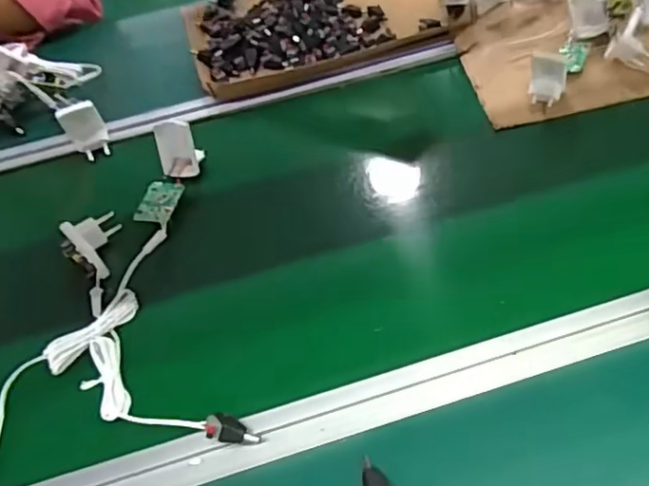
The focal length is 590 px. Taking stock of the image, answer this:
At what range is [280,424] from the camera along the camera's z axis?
46.4cm

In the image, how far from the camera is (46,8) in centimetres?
95.9

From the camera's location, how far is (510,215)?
0.961 meters

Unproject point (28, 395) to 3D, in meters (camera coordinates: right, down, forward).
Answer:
(-0.230, 0.121, 0.523)

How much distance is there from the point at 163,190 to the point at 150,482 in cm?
30.5

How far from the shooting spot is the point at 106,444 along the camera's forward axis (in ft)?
1.685

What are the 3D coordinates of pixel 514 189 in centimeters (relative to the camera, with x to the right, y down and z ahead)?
(32.3, -9.1, 96.0)

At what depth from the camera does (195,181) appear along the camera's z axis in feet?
2.205

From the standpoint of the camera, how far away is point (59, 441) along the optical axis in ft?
1.686

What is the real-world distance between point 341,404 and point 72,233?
31.6 cm

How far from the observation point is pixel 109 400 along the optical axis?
0.501m

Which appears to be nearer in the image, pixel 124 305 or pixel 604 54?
pixel 124 305

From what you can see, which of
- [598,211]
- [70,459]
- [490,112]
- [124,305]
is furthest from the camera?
[598,211]

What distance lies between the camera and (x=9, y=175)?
87.7cm

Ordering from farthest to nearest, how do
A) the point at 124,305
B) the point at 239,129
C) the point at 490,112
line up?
the point at 239,129 → the point at 490,112 → the point at 124,305

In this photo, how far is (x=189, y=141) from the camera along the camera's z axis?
2.196 ft

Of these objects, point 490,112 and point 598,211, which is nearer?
point 490,112

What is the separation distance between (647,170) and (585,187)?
107 millimetres

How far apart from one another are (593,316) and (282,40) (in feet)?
1.775

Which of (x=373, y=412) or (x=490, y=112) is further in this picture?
(x=490, y=112)

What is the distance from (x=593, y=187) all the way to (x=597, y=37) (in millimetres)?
335

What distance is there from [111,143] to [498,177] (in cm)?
57.6

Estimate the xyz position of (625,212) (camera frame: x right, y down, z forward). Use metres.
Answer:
(0.502, -0.051, 0.914)
